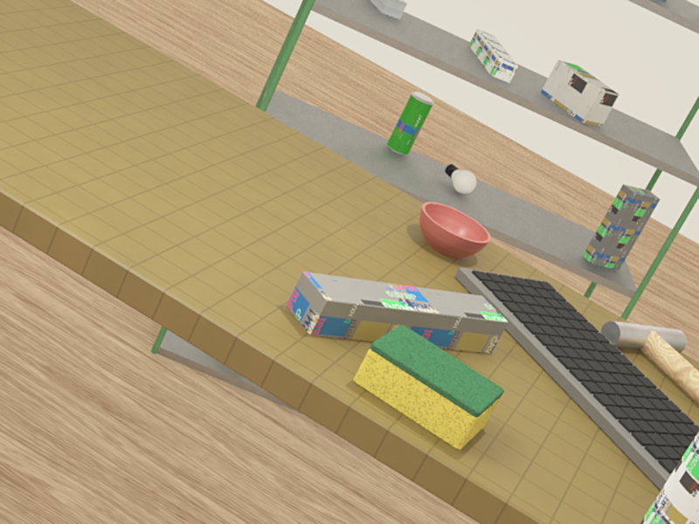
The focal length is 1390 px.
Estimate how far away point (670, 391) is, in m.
1.416
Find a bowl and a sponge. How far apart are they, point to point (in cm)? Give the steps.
Bowl: at (457, 224), depth ~ 151.7 cm
Sponge: at (428, 386), depth ~ 109.7 cm
Difference in the image plane ~ 14.9 cm
Depth difference = 151.7 - 109.7 = 42.0 cm
Straight-line distance = sqrt(difference in the image plane**2 + depth difference**2) = sqrt(14.9**2 + 42.0**2) = 44.6 cm
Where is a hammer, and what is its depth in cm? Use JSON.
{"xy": [657, 350], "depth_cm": 145.2}
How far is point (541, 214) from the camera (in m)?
3.104
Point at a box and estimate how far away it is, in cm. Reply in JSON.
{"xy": [393, 309], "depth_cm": 119.9}
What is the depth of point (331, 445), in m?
2.980
